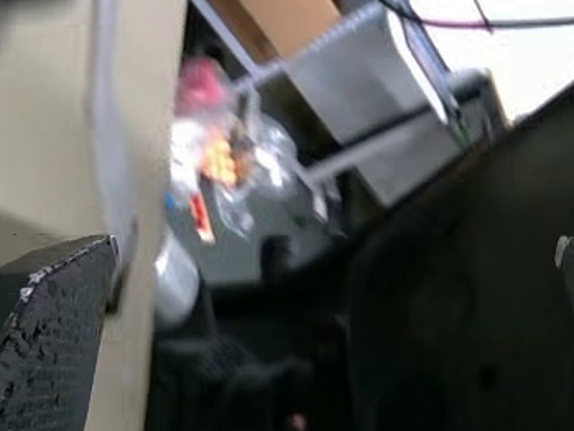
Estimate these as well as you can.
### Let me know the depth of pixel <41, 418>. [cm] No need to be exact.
7 cm

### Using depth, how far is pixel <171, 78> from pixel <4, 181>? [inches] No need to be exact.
5 in

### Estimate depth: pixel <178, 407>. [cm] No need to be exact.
28 cm

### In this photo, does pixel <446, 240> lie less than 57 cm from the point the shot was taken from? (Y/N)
Y

